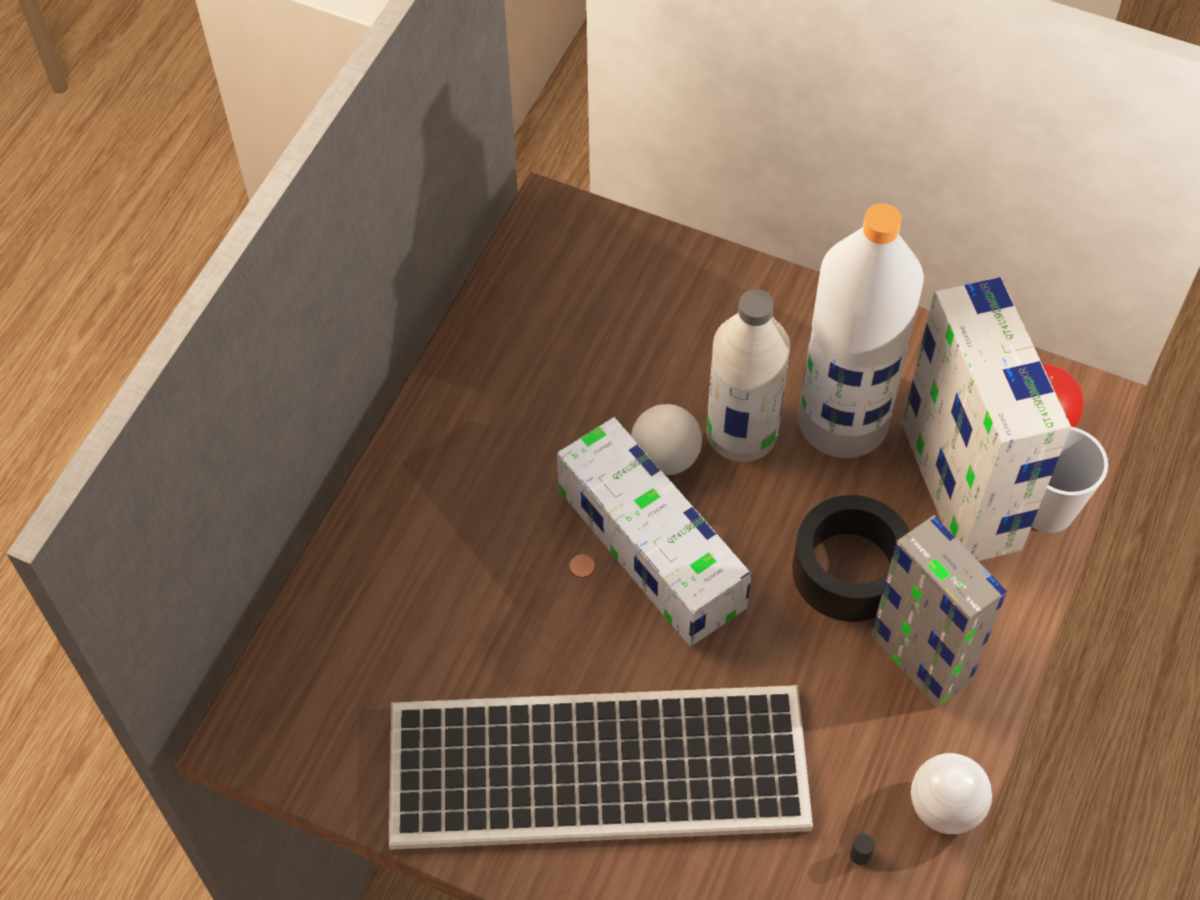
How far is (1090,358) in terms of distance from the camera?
2.088 metres

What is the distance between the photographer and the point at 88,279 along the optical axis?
2.977m

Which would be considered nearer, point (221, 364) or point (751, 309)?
point (221, 364)

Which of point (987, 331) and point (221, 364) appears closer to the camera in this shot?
point (221, 364)

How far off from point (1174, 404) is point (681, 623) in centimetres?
145.0

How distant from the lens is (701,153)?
2.086 metres

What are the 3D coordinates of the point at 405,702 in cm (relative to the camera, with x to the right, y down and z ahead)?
(-17.1, 22.2, 163.1)

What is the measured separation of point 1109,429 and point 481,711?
0.664 metres

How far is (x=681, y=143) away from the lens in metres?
2.087

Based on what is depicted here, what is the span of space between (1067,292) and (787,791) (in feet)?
2.366

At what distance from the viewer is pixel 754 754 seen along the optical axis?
1602 millimetres

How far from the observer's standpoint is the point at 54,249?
9.870 feet

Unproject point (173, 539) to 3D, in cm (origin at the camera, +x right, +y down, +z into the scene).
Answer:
(-34.5, 7.2, 150.5)

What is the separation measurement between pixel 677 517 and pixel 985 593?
0.297 metres

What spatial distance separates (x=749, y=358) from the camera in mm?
1635

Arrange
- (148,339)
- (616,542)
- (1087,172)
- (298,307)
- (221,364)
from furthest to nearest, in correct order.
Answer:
(148,339) → (1087,172) → (616,542) → (298,307) → (221,364)

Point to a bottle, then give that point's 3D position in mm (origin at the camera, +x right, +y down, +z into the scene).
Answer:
[747, 380], at (131, -62, 1650)

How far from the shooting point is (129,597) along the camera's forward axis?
1.466 meters
